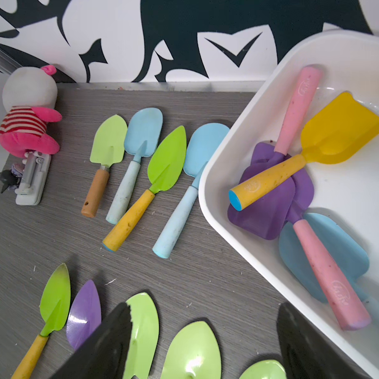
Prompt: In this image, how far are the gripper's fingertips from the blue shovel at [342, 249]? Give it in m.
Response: The fingertips are 0.20 meters from the blue shovel at [342, 249].

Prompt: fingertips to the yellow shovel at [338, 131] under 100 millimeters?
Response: Nope.

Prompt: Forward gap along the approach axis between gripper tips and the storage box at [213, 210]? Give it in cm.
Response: That'd be 14 centimeters.

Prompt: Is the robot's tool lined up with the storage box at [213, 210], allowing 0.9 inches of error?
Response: Nope.

